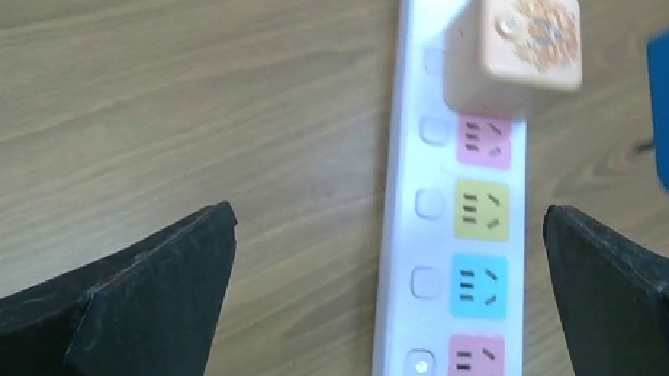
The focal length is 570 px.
1. Which direction of camera yaw, left or right, would take the beige plug farther from the middle of the image?
left
2. Quick one, camera's view: which side of the beige plug is farther from the gripper, right or left?
right
